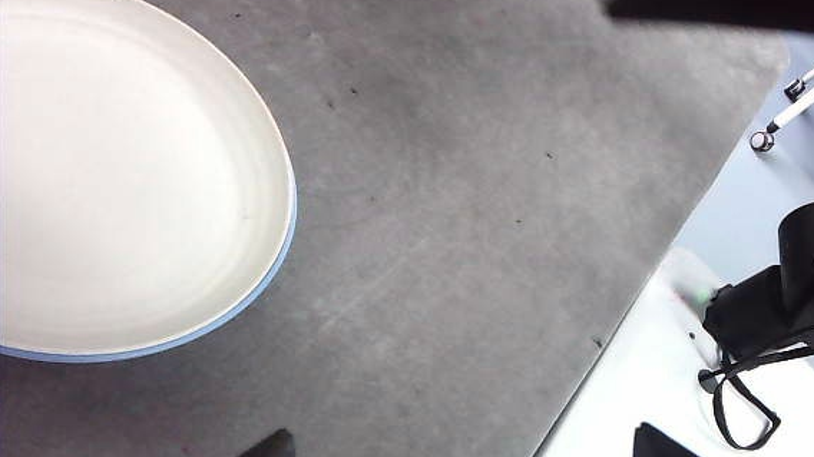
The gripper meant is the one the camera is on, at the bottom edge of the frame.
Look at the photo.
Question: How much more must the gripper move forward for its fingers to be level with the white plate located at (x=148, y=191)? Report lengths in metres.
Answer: 0.219 m

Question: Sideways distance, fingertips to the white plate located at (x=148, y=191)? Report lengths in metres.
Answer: 0.160 m left

